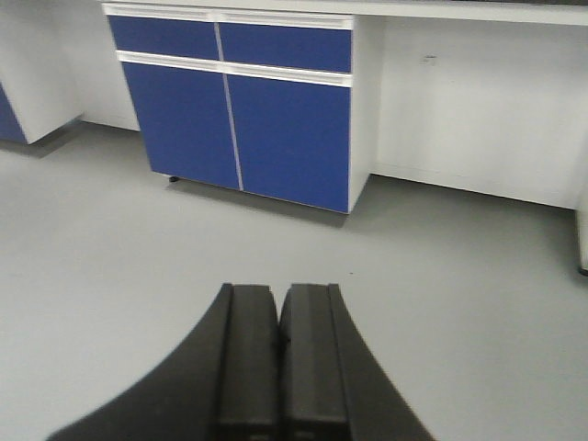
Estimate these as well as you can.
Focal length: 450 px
Checking: how far is the point at x=107, y=385 from my camera right now?
1.12 meters
Estimate the camera's range to the point at x=163, y=162.
1.63 meters
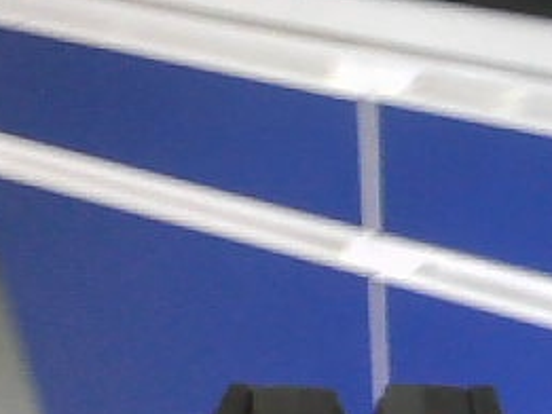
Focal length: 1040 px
Checking: how far is the point at x=256, y=34 from my camera right now?
0.65 meters
Estimate the camera's range to the point at x=540, y=309.
0.66 meters
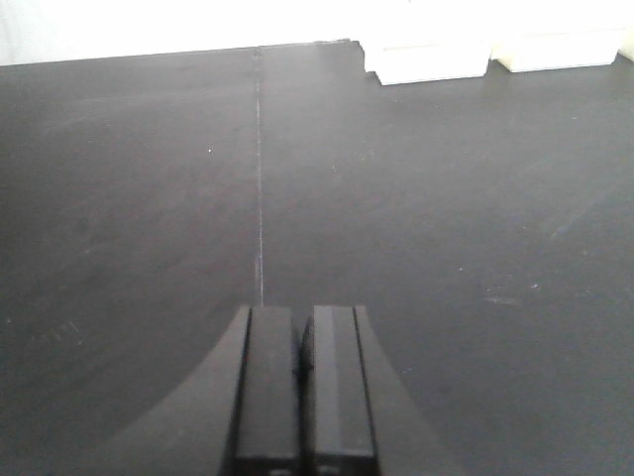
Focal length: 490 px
Checking: how far is the point at x=629, y=91 from my camera right now?
0.54 meters
Estimate the camera's range to the point at x=273, y=434.
0.08 meters
